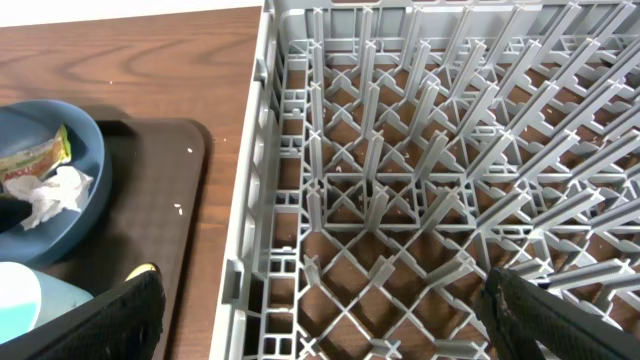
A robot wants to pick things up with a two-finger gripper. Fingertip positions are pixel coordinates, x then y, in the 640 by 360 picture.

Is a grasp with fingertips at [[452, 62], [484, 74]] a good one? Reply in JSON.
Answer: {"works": true}

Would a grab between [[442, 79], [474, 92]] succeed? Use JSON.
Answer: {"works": false, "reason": "misses"}

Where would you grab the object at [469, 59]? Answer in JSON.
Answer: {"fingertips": [[451, 62], [484, 74]]}

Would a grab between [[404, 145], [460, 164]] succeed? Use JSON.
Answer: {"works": true}

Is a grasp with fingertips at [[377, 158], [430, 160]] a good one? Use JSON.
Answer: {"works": false, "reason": "too_narrow"}

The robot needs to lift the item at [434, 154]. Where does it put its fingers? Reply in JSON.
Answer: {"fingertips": [[354, 156], [454, 162]]}

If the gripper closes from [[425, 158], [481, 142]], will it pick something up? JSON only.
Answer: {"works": false, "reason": "finger_hits_object"}

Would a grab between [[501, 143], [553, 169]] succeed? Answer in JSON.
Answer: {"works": false, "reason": "slips"}

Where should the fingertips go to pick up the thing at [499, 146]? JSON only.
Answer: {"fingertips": [[486, 140], [496, 165]]}

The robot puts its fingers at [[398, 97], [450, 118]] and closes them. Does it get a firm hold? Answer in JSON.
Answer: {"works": true}

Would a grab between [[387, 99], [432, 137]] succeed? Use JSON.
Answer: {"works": false, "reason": "misses"}

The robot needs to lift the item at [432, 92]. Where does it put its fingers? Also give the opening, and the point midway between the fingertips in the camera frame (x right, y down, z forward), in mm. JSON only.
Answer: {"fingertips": [[401, 88], [447, 125]], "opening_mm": 58, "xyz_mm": [103, -69, 312]}

